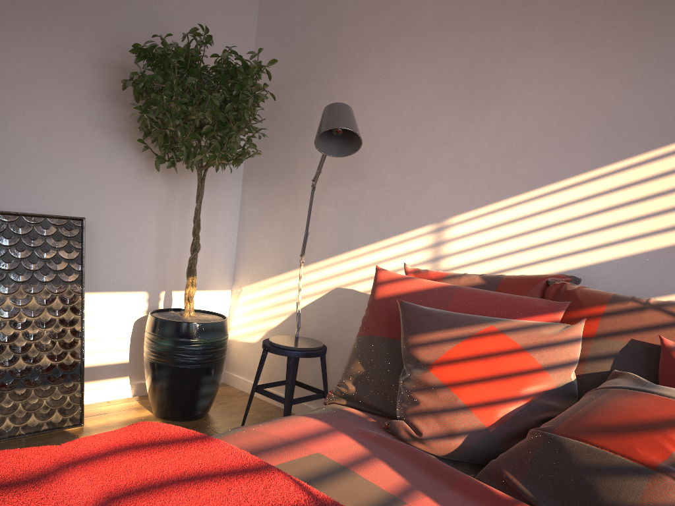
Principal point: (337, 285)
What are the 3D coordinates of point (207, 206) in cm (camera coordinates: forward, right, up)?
(356, -79, 48)

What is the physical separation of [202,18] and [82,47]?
0.75 metres

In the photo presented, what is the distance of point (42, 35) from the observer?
274 cm

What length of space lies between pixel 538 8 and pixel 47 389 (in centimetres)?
276

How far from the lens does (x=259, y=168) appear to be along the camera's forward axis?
3609mm

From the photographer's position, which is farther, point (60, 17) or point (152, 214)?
point (152, 214)

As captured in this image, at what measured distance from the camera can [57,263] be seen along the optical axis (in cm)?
277

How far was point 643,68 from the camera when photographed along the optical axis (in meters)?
2.16

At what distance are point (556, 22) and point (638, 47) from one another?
0.36 metres

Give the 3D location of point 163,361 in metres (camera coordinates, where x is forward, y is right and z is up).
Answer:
(2.96, -0.88, -0.39)

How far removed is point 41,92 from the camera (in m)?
2.77

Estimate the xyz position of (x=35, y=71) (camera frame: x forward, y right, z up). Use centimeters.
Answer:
(274, -142, 100)

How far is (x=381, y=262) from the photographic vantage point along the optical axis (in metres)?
2.98

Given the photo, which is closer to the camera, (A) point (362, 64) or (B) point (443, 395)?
(B) point (443, 395)

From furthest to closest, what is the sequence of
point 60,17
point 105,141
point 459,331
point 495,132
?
point 105,141
point 60,17
point 495,132
point 459,331

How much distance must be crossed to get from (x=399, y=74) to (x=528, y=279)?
128 cm

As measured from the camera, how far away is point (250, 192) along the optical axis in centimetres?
366

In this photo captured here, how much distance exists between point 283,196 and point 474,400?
2.12 meters

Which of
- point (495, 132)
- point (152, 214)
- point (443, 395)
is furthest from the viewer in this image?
point (152, 214)

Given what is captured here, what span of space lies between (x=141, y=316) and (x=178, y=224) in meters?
0.57

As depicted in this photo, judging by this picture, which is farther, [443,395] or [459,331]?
[459,331]

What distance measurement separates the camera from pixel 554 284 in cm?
216

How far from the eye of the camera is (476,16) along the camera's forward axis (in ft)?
8.56
